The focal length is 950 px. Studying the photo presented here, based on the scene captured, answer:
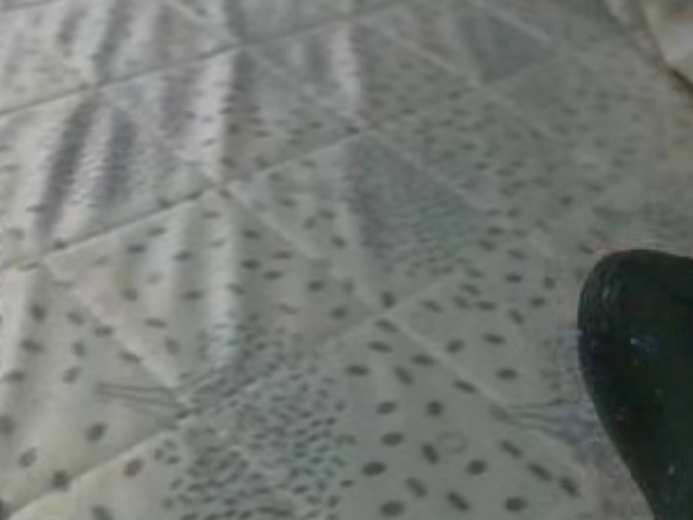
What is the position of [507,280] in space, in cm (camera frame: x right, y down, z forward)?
(7.1, 0.9, 43.8)

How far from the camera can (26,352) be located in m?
0.34

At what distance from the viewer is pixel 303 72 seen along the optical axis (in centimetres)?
54.3

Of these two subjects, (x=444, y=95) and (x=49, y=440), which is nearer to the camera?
(x=49, y=440)

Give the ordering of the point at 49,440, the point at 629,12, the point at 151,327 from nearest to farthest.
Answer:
the point at 49,440 → the point at 151,327 → the point at 629,12

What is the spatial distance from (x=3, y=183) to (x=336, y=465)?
0.20 meters

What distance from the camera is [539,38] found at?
0.64 m

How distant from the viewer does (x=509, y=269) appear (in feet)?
1.46

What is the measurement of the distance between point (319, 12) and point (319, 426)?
1.108 ft

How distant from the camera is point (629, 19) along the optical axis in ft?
2.27

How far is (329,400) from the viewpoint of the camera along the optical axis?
0.36 metres

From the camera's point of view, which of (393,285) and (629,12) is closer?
(393,285)

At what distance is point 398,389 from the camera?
371 millimetres

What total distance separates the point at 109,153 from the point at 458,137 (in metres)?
0.19

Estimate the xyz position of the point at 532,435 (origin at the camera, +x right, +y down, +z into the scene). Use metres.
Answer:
(0.069, 0.066, 0.370)

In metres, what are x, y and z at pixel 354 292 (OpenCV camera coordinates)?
(0.003, 0.014, 0.409)

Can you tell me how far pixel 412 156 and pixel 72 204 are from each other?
0.18 meters

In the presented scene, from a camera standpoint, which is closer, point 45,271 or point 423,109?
point 45,271

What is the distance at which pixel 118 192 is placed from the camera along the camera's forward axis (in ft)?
1.40

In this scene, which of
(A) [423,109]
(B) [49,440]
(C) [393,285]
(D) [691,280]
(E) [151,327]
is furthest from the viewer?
(A) [423,109]

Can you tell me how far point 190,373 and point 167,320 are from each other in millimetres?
29

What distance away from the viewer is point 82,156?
17.36 inches

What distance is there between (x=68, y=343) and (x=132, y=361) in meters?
0.03
